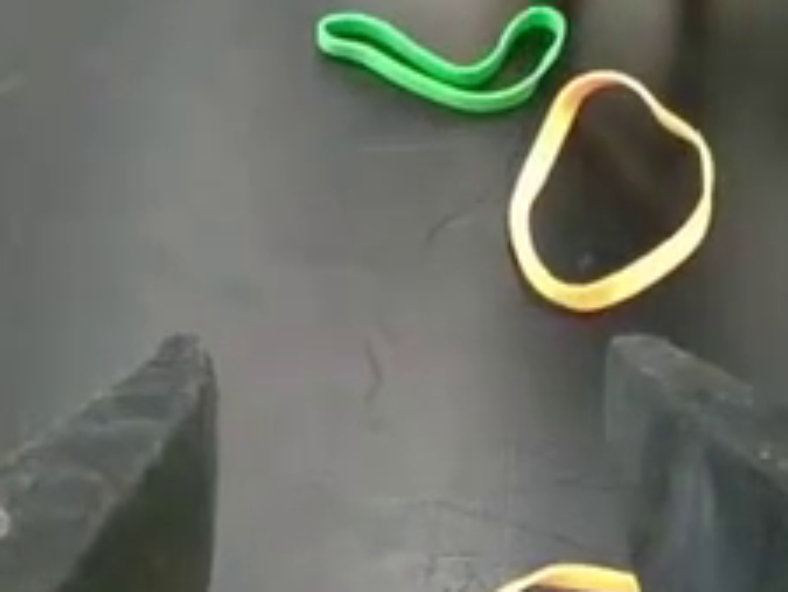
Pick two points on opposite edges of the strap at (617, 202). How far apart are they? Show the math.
Real size ≈ 4.6 cm
Edge pixels: (528, 161), (702, 242)
Apparent size = √((702 − 528)² + (242 − 161)²) = 192 px
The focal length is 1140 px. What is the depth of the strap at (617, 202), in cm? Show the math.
Depth = focal length × real size / apparent size = 1140 × 4.6 / 192 = 27.3 cm
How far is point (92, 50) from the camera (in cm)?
30.6
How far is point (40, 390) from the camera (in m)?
0.250
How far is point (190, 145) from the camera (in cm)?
28.9
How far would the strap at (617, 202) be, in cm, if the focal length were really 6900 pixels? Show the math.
Depth = focal length × real size / apparent size = 6900 × 4.6 / 192 = 165.3 cm
